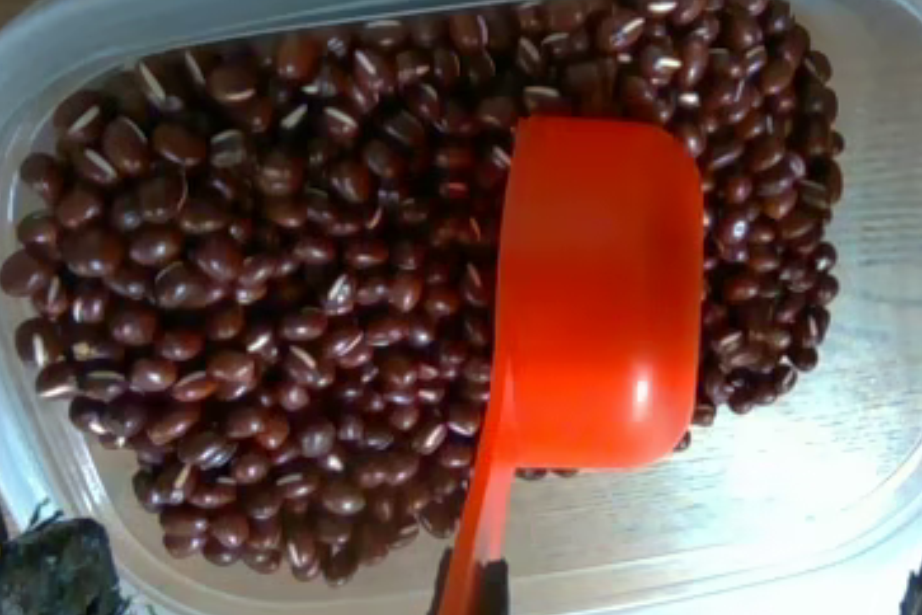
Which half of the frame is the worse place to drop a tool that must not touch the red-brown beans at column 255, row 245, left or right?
Left.

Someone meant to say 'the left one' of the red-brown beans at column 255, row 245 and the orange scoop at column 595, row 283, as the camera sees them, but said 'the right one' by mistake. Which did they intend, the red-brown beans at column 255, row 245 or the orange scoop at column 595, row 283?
The red-brown beans.

